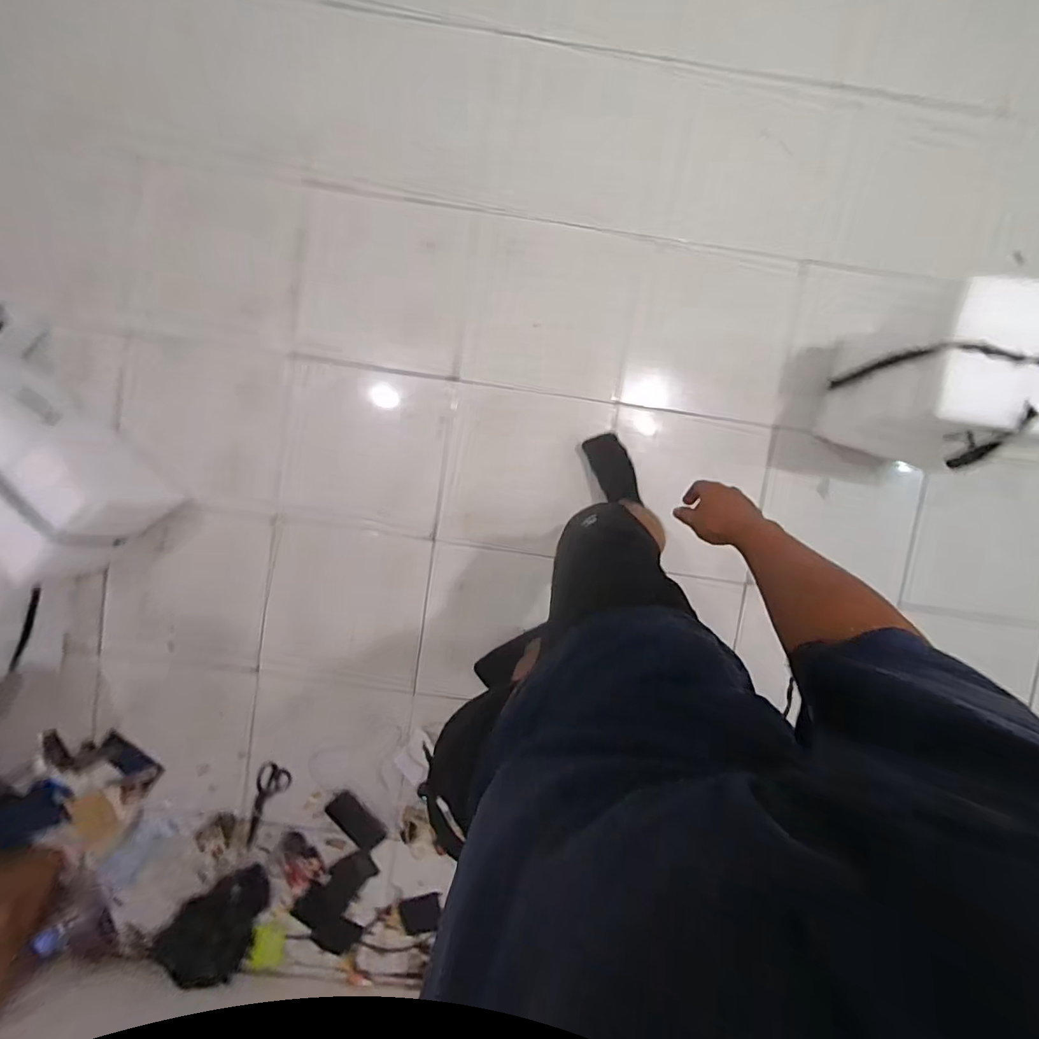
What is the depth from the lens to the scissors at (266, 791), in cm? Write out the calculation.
Edges: (290, 773), (246, 842)
True size across the view: about 21.1 cm
Apparent size = sqrt((290 - 246)^2 + (842 - 773)^2) = 82 px
Focal length: about 510 px
Depth = focal length * true size / apparent size = 510 * 21.1 / 82 = 131.2 cm
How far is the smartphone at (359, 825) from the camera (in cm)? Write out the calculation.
Edges: (332, 797), (379, 844)
True size across the view: about 17.0 cm
Apparent size = sqrt((379 - 332)^2 + (844 - 797)^2) = 66 px
Depth = focal length * true size / apparent size = 510 * 17.0 / 66 = 131.4 cm
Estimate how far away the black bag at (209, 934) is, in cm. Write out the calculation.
Edges: (266, 870), (171, 981)
True size across the view: about 36.6 cm
Apparent size = sqrt((266 - 171)^2 + (981 - 870)^2) = 146 px
Depth = focal length * true size / apparent size = 510 * 36.6 / 146 = 127.8 cm
